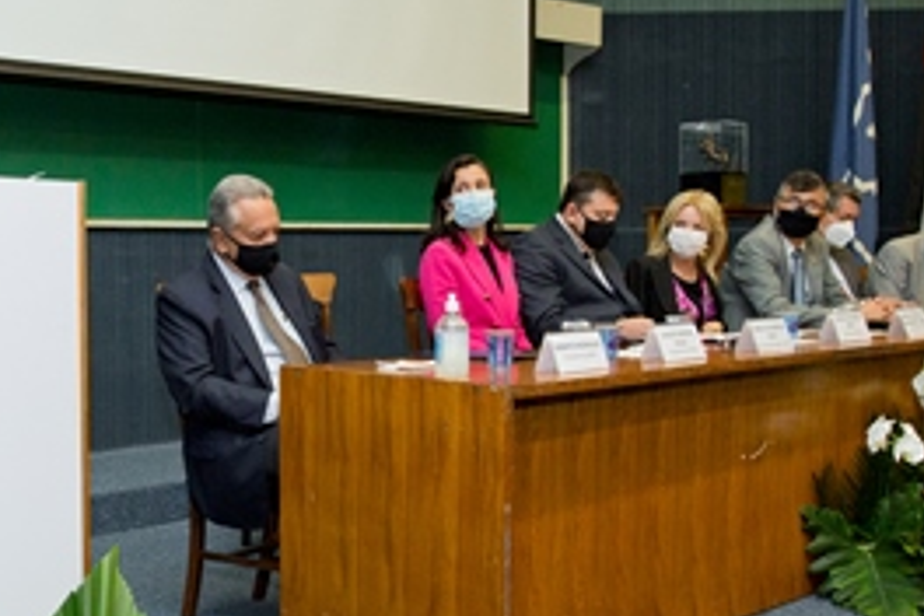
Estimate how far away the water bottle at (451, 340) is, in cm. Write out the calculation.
Edge pixels: (451, 292), (451, 379)
Physical size ≈ 16.6 cm
Size in pixels = 379 - 292 = 87 px
Focal length ≈ 1400 px
Depth = focal length · physical size / size in pixels = 1400 · 16.6 / 87 = 267.1 cm
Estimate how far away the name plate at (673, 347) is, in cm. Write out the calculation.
Edge pixels: (639, 350), (707, 349)
Physical size ≈ 14.1 cm
Size in pixels = √((707 - 639)² + (350 - 349)²) = 68 px
Depth = focal length · physical size / size in pixels = 1400 · 14.1 / 68 = 290.3 cm
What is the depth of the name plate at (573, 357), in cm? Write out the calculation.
Edge pixels: (536, 358), (609, 352)
Physical size ≈ 13.5 cm
Size in pixels = √((609 - 536)² + (358 - 352)²) = 73 px
Depth = focal length · physical size / size in pixels = 1400 · 13.5 / 73 = 258.9 cm
